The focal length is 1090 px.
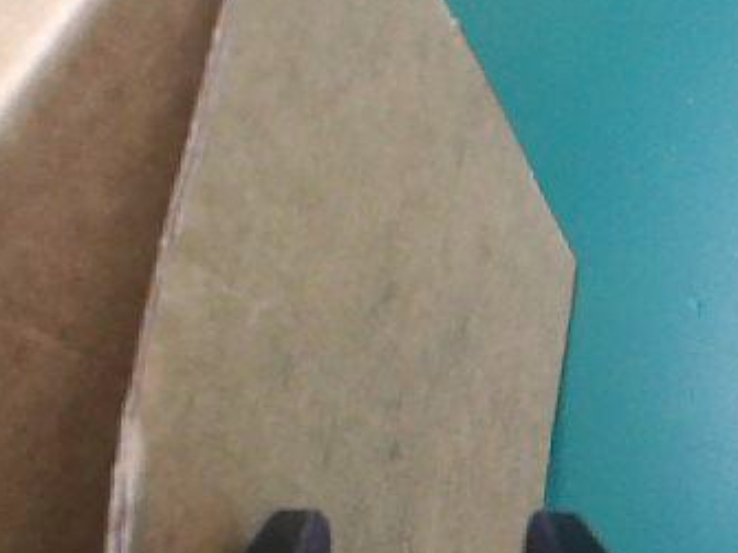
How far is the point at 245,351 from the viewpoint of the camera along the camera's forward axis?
12.5 centimetres

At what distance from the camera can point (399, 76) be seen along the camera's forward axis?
16.2 centimetres

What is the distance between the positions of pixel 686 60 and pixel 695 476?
0.105m

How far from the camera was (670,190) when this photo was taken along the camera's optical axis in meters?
0.271

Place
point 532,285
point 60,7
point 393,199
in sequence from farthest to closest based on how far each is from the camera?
1. point 532,285
2. point 393,199
3. point 60,7

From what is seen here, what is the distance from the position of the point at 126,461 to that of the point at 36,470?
0.107 feet

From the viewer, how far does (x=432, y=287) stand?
0.183 metres

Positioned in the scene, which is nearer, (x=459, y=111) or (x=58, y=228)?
(x=58, y=228)

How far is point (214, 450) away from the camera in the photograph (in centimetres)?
11.8

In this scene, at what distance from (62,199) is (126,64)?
0.054 ft

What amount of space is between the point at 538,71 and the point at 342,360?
164mm

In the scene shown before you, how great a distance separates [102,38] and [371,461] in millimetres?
73

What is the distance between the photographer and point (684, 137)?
0.895 ft

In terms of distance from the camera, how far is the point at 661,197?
0.272 metres

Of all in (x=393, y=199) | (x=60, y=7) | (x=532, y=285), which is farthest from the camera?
(x=532, y=285)

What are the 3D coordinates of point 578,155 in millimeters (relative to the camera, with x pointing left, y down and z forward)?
(-55, -32, 283)

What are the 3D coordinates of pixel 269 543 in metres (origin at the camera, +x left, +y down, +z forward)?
(0.010, 0.026, 0.107)

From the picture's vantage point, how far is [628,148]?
27.8 cm

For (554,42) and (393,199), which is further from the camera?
(554,42)

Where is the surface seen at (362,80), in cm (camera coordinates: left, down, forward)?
(0.1, -2.7, 15.1)

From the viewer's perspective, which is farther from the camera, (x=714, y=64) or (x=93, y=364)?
(x=714, y=64)

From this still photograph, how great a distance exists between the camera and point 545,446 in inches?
10.45
